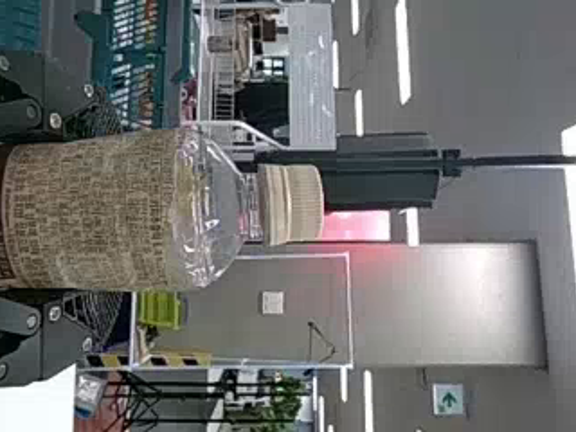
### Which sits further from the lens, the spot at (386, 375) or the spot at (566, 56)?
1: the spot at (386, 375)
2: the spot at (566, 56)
1

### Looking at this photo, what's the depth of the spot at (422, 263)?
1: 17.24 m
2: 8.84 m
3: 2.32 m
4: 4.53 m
3

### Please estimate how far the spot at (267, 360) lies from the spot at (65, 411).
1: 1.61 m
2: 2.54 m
1

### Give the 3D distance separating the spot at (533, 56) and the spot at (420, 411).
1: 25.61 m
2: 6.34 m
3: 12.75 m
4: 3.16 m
4

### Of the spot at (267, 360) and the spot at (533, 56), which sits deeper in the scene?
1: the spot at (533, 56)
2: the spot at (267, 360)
1

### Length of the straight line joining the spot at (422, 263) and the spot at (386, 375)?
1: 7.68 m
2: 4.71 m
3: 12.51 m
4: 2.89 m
4

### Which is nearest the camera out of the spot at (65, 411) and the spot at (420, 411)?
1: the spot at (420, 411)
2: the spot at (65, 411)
2

